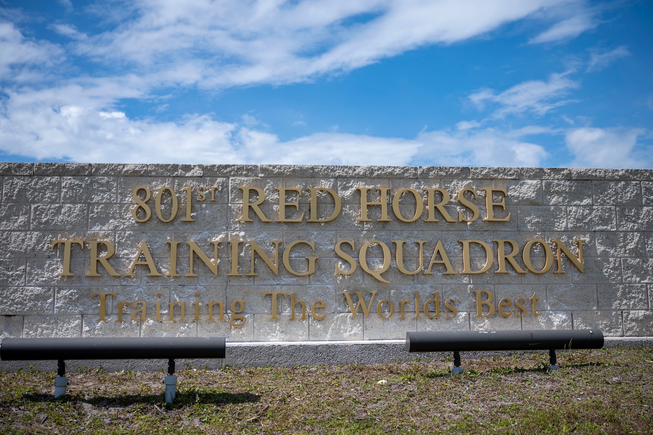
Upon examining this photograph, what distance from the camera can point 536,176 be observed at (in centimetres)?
697

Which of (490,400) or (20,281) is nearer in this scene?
(490,400)

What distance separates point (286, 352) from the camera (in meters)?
6.23

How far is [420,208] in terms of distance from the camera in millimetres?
6695

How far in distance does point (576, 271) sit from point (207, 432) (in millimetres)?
5512

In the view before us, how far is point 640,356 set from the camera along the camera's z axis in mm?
6258

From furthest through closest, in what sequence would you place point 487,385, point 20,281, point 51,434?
point 20,281 > point 487,385 > point 51,434

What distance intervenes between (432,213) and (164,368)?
13.8 feet

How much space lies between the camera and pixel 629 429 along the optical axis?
4.09 meters

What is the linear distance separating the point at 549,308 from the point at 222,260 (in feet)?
15.4

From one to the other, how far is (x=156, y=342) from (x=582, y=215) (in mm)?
6086

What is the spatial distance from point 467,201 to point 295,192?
2.48 metres

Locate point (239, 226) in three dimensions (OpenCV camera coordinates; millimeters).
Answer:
(-1205, 131, 6516)

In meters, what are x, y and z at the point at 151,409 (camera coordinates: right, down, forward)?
(-1.72, 1.89, 4.63)

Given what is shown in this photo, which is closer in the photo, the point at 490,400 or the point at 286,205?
the point at 490,400

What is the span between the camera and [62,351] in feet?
15.8

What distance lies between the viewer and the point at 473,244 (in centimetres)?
676

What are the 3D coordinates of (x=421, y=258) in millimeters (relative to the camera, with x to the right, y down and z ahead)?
(1334, 569, 6613)

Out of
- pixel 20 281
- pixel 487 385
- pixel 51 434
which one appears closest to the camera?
pixel 51 434

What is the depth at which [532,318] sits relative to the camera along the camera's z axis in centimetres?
669

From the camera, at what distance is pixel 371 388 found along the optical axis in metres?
5.24

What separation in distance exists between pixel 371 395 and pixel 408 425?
779 millimetres

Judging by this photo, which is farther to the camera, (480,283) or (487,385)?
(480,283)
